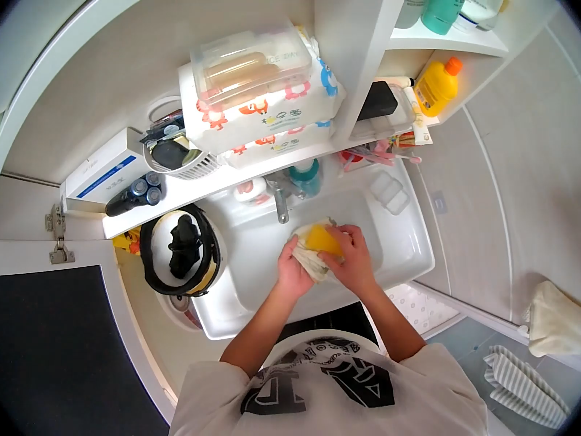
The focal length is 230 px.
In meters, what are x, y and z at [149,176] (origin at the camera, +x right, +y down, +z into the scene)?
(-0.237, -0.068, 0.320)

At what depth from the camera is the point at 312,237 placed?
1.556ft

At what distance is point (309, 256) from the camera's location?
478 mm

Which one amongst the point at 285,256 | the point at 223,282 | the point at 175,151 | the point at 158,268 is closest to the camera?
the point at 175,151

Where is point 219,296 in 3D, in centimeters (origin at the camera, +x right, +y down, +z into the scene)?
(-23.5, 26.4, 69.5)

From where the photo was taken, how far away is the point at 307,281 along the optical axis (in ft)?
1.576

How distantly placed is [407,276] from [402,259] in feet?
0.210

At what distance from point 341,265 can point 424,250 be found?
38.1cm

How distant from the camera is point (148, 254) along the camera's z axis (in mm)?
515

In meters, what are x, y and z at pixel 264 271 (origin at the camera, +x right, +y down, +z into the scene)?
(-0.089, 0.182, 0.742)

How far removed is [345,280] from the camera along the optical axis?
0.442 m

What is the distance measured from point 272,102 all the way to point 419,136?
0.282 meters

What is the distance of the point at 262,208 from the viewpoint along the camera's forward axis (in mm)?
713

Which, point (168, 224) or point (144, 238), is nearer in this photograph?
point (144, 238)

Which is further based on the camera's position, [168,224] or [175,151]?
[168,224]

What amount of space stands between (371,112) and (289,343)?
22.26 inches

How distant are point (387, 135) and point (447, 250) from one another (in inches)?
18.27

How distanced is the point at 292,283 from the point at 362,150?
0.373 m

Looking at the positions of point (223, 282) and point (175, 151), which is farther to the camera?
point (223, 282)

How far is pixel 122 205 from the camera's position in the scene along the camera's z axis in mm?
335

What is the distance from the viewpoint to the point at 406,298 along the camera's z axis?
1.414 metres

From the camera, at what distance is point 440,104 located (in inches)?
11.08

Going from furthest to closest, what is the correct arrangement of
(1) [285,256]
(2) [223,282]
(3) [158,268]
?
(2) [223,282] → (3) [158,268] → (1) [285,256]
